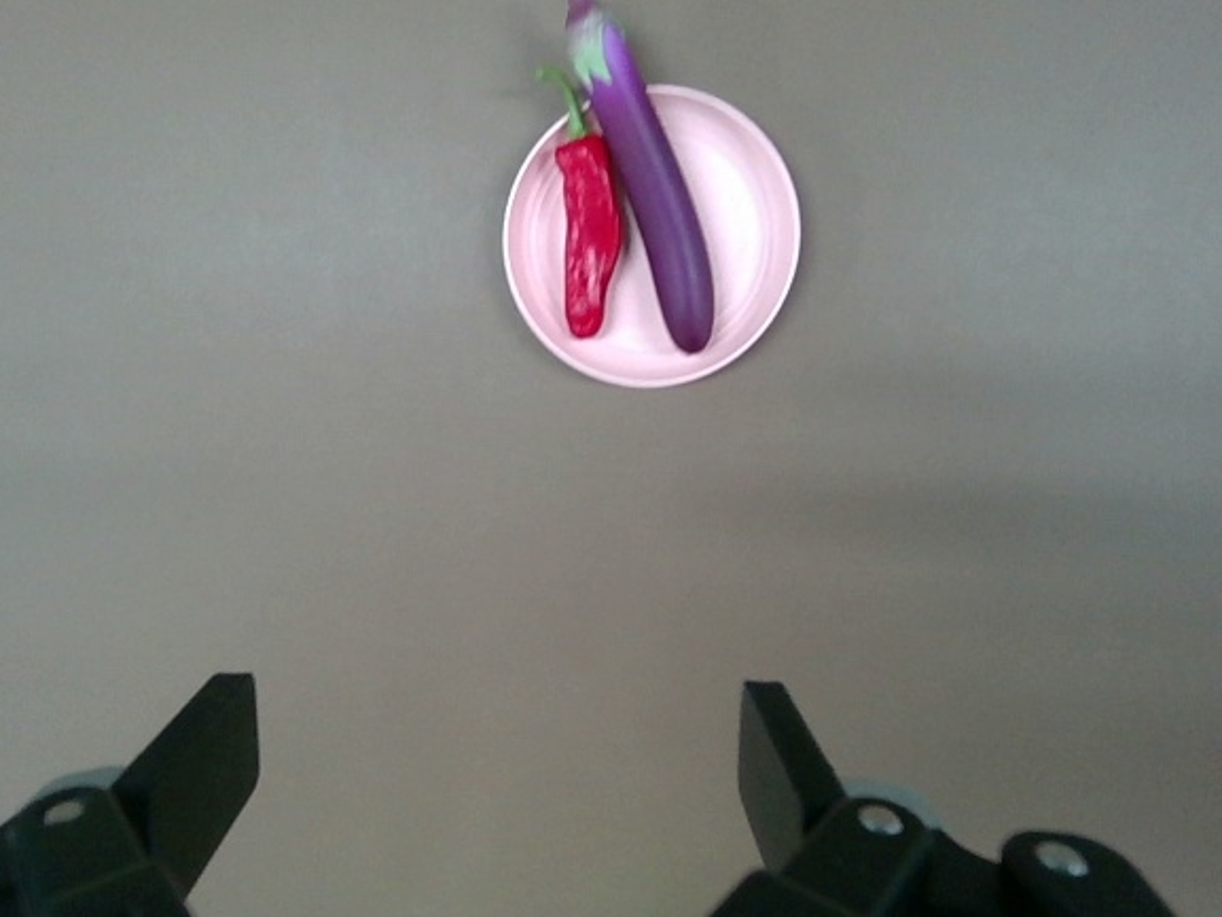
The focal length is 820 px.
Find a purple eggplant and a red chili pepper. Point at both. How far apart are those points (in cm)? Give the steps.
Purple eggplant: at (602, 60), depth ≈ 50.0 cm
Red chili pepper: at (594, 244), depth ≈ 54.0 cm
Gap in the image plane ≈ 10.5 cm
Depth gap = 54.0 - 50.0 = 4.0 cm
Total distance = √(gap in the image plane² + depth gap²) = √(10.5² + 4.0²) = 11.2 cm
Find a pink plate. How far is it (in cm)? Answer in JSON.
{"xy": [735, 170], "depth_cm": 55.3}
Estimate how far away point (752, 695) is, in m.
0.14
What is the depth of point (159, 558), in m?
0.65
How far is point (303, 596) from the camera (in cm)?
64.2
